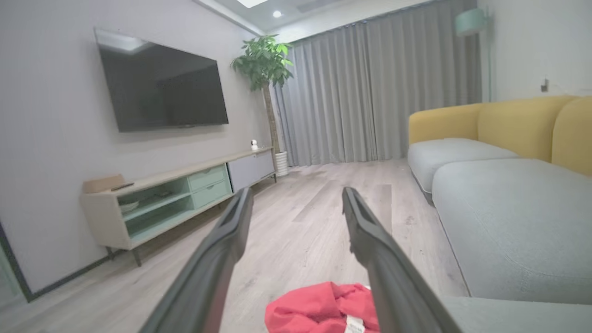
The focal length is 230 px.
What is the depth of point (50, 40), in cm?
128.5
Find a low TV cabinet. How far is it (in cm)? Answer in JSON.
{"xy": [176, 199], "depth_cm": 170.9}
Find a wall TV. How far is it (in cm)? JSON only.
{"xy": [162, 88], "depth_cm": 188.6}
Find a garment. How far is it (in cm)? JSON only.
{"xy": [318, 308], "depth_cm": 36.9}
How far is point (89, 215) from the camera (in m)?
1.443
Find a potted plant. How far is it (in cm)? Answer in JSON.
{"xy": [264, 59], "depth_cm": 293.7}
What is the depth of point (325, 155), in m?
3.913
